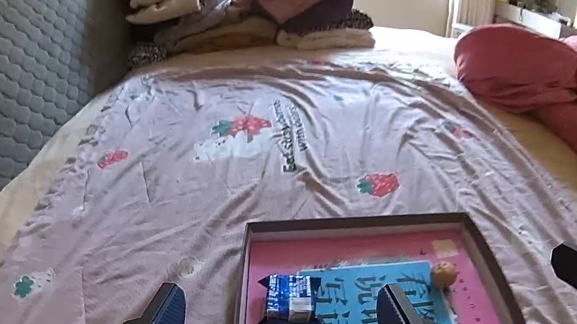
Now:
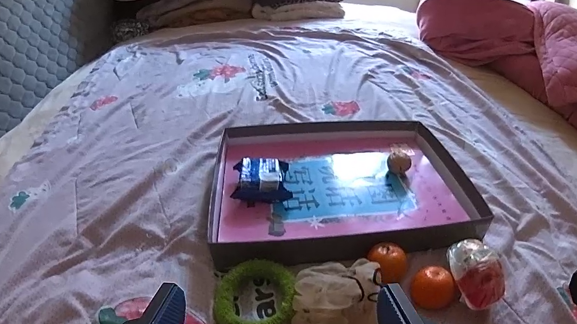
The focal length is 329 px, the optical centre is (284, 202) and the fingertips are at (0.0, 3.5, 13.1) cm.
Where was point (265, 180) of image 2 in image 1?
[295, 310]
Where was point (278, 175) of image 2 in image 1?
[310, 301]
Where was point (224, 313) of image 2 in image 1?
out of view
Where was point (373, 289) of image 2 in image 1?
out of view
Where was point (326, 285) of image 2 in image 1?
out of view
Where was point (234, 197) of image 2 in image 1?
out of view
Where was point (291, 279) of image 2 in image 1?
out of view
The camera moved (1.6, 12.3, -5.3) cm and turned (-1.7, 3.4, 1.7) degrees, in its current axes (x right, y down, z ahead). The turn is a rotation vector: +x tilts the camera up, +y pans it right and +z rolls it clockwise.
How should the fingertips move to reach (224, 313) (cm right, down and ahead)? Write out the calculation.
Same point in image 1: out of view, so can't triangulate
Estimated depth ~ 25.4 cm
Right of the camera ~ -4.9 cm
Down from the camera ~ 9.0 cm
From the fingertips = (right, down, depth) - fingertips = (-4.9, 9.0, 25.4) - (0.0, 3.5, 13.1) = (-4.9, 5.5, 12.3) cm
Between the fingers? no
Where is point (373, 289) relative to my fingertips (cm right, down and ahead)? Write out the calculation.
Same point in image 1: out of view, so can't triangulate
Estimated depth ~ 24.0 cm
Right of the camera ~ 6.9 cm
Down from the camera ~ 6.7 cm
From the fingertips = (right, down, depth) - fingertips = (6.9, 6.7, 24.0) - (0.0, 3.5, 13.1) = (6.9, 3.2, 10.9) cm
Between the fingers? no
